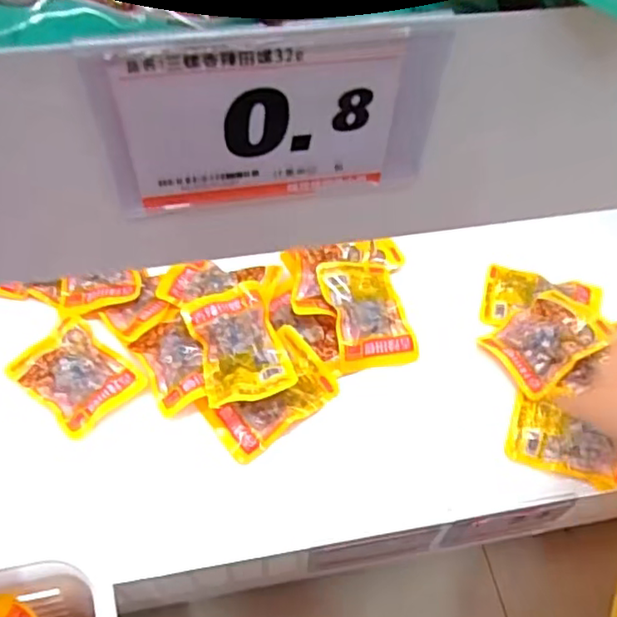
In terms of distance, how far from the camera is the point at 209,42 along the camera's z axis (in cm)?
16.0

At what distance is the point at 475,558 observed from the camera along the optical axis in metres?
0.614

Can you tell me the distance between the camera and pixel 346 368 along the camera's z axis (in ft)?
1.942

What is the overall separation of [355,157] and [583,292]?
0.524 m

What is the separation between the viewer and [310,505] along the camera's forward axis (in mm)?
533

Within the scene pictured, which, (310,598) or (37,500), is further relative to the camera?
(310,598)

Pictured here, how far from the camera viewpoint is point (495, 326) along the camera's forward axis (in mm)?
632

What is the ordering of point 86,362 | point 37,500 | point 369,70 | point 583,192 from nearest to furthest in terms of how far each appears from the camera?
point 369,70 → point 583,192 → point 37,500 → point 86,362

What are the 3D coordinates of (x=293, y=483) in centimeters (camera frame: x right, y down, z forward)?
(-1.3, 15.3, 54.1)

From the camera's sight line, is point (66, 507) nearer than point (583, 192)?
No

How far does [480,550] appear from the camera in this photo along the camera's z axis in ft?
2.018

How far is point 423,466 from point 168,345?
26.1 centimetres

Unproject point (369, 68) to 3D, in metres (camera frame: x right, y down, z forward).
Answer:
(0.017, -0.068, 0.176)

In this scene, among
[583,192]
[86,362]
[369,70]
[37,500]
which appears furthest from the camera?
[86,362]

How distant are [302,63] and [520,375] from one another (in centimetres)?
48.8

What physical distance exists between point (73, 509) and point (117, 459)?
5.2 centimetres

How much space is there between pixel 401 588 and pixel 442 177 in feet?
1.638

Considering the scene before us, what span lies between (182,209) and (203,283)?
0.420 m

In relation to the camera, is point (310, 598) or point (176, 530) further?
point (310, 598)

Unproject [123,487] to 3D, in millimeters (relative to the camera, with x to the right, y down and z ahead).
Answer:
(-159, 154, 532)

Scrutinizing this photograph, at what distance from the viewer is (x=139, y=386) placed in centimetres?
56.8

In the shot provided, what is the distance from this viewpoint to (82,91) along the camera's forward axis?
164mm

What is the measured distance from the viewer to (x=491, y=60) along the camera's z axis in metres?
0.184
